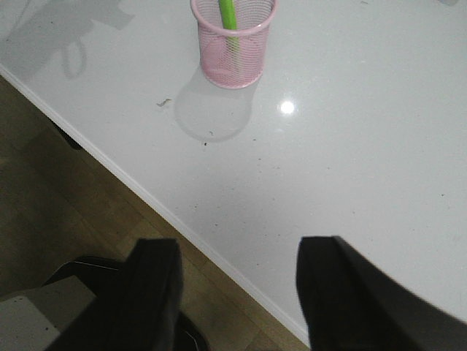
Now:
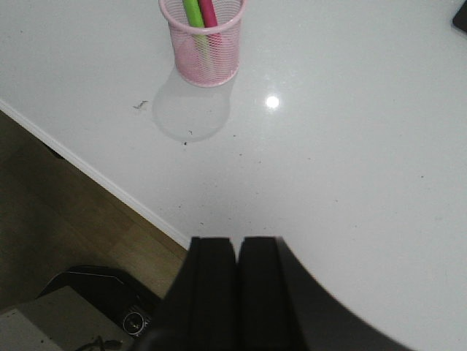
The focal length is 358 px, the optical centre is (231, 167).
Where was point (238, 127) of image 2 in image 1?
[258, 131]
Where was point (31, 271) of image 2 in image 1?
[39, 258]
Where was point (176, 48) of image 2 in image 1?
[203, 49]
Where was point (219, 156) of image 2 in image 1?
[237, 159]
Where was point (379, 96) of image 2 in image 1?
[404, 110]
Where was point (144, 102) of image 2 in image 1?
[167, 100]
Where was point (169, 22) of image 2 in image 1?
[199, 21]
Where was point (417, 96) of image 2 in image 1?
[442, 113]
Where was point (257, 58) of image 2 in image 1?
[282, 64]
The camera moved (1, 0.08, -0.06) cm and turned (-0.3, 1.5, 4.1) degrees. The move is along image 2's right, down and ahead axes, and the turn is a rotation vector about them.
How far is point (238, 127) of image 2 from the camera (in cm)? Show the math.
In image 1: (258, 131)
Lens distortion: small
With the camera's turn undone = (258, 131) rotated by (0.3, -1.5, -4.1) degrees = (246, 128)
Shift in x = 246 - 238 = 8 px, too small to triangulate
Depth ~ 42.4 cm
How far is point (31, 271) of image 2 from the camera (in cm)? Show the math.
In image 1: (39, 258)
Lens distortion: small
With the camera's turn undone = (39, 258) rotated by (0.3, -1.5, -4.1) degrees = (34, 271)
Shift in x = 34 - 31 = 3 px, too small to triangulate
Depth ~ 109.0 cm
